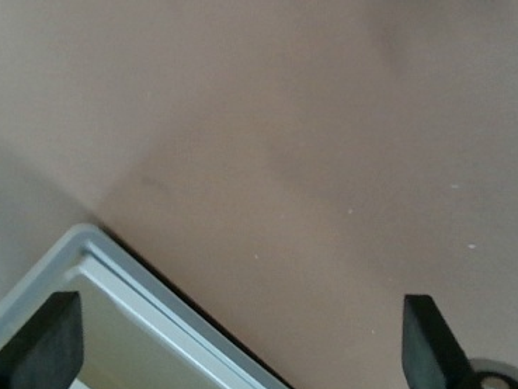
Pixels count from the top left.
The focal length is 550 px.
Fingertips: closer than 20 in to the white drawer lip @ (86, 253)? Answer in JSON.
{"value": true}

